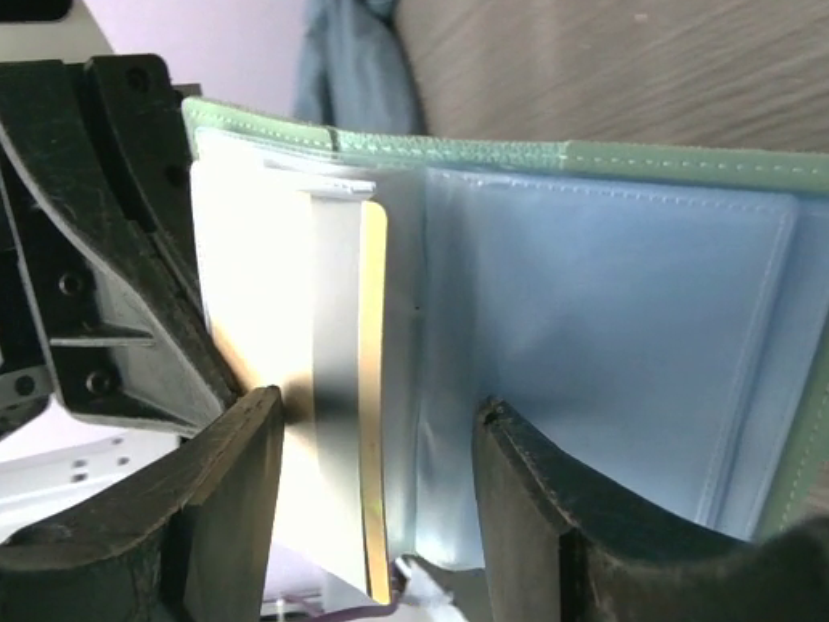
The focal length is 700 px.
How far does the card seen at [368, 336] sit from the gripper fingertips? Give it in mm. Close to 27 millimetres.
